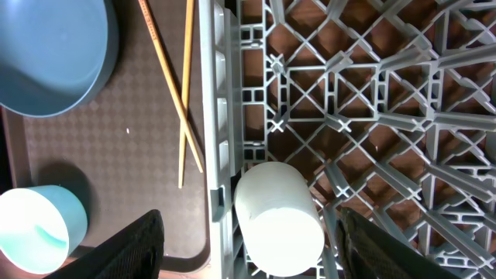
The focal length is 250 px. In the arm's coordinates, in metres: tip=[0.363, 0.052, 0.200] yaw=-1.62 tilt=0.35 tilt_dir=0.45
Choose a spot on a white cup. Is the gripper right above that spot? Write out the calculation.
White cup: pixel (276, 211)
Going straight down, the gripper lands at: (276, 148)
Error right in the image ≈ 0.007 m
Error up in the image ≈ -0.028 m
Image right, in the arm's axes = (cos(yaw), sin(yaw)) = (cos(-1.62), sin(-1.62)) = (-0.049, -0.999)
Image up, in the arm's axes = (-sin(yaw), cos(yaw)) = (0.999, -0.049)
Move = error right * image right + error up * image up = 0.007 * (-0.049, -0.999) + (-0.028) * (0.999, -0.049) = (-0.028, -0.006) m
Target = tip + move = (0.363, 0.052) + (-0.028, -0.006) = (0.335, 0.046) m
Distance to move = sqrt((-0.028)^2 + (-0.006)^2) = 0.029 m
Lined up (within 0.02 m)? 0.029 >= 0.02, so no
